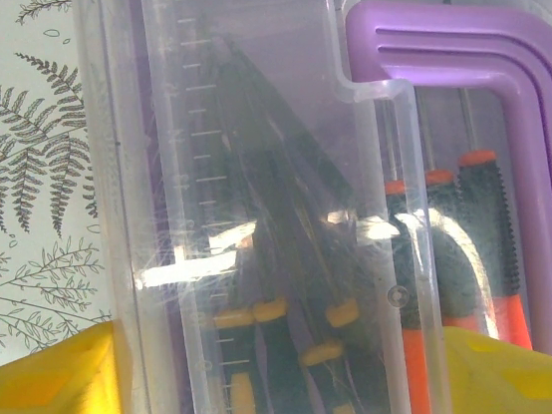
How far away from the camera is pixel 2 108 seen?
0.697ft

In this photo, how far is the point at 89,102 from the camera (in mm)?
212

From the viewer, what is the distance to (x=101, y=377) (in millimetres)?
78

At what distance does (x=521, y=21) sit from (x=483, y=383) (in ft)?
0.40

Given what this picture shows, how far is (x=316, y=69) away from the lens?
13.4 cm

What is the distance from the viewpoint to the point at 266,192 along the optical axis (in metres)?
0.12

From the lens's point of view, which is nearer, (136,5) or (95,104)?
(136,5)

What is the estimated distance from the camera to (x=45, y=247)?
213 millimetres

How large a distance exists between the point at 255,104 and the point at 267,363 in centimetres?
7.9

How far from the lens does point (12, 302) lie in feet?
0.70

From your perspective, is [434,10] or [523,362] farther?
[434,10]

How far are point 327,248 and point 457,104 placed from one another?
0.08 metres

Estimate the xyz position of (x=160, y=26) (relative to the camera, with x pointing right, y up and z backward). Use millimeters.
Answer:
(-41, 64, -137)

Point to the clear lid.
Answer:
(286, 117)

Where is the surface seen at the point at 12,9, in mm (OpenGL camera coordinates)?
(-145, 108, -212)

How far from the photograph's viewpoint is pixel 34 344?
8.40 inches

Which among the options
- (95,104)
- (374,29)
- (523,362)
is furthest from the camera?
(95,104)

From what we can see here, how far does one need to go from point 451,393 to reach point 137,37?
5.67 inches

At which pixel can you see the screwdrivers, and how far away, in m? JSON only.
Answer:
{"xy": [460, 256], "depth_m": 0.113}
